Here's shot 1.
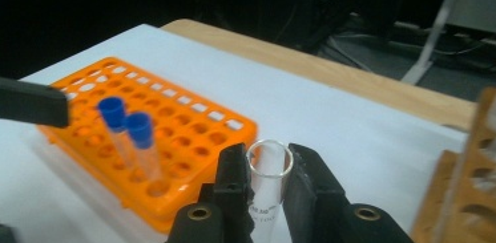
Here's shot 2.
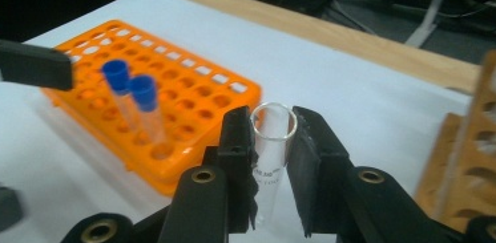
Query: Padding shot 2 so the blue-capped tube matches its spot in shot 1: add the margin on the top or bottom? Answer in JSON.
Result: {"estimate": "top"}
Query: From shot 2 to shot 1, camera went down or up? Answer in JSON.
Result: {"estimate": "up"}
